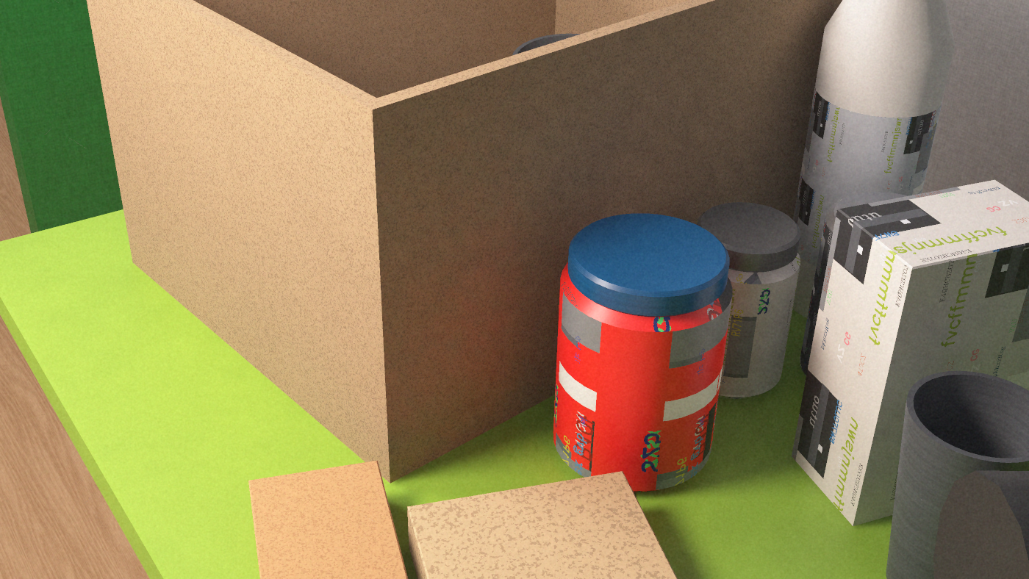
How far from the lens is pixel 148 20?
68.5cm

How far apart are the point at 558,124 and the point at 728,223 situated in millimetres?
129

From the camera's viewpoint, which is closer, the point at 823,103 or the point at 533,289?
the point at 533,289

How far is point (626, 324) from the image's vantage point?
59.4 cm

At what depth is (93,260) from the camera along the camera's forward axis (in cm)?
84.6

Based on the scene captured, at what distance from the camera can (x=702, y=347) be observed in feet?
1.992

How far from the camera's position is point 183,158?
0.716m

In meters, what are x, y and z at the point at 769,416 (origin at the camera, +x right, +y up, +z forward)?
(0.150, -0.075, 0.713)

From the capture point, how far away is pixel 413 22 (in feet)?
2.991

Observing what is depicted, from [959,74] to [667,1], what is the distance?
1.033 feet

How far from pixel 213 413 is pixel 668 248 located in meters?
0.284

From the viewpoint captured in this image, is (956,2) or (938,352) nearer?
(938,352)

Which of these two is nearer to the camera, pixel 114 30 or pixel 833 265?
pixel 833 265

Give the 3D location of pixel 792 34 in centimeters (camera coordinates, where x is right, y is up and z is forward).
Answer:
(16.9, 15.5, 73.6)

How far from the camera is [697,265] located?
607 mm

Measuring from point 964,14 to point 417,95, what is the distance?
0.666 m

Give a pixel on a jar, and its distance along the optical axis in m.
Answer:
[755, 292], 0.679 m

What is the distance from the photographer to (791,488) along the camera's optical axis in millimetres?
660
